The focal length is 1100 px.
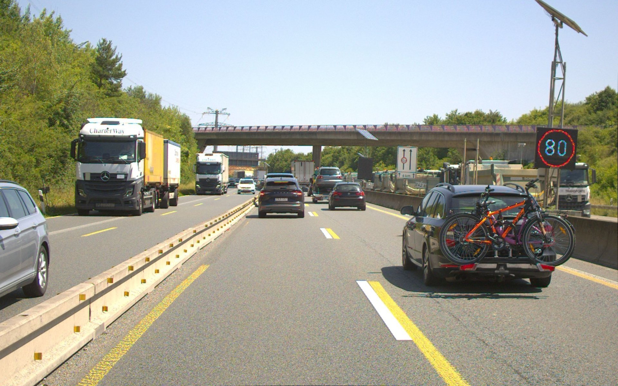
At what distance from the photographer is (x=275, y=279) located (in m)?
16.4

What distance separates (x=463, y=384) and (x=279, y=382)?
1.37 meters

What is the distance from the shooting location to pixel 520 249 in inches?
533

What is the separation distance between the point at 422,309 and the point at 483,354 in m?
3.45

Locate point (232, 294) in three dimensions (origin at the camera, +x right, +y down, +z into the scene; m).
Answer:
(-0.97, 1.36, 14.26)

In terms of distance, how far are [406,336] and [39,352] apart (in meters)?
3.91

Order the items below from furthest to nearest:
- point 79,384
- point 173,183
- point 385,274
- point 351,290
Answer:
point 173,183 → point 385,274 → point 351,290 → point 79,384

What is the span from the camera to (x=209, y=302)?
13.4 meters

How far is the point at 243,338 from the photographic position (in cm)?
1040

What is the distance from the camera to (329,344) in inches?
395

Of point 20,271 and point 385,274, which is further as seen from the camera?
point 385,274

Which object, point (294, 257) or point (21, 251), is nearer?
point (21, 251)

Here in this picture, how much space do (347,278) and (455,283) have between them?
239 centimetres

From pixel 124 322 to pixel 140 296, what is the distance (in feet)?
4.94

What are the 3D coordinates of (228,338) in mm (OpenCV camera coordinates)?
(-747, 1407, 10477)

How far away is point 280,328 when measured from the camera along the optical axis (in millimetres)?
11124

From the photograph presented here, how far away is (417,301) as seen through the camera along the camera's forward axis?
13.6 metres

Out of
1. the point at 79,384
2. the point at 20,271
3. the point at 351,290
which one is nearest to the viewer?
the point at 79,384

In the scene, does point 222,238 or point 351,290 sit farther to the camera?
point 222,238

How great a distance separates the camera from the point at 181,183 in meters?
56.8

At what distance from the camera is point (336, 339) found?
33.9 ft

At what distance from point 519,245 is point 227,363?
5724 millimetres

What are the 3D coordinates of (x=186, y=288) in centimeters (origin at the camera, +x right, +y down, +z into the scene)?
(-165, 135, 1510)
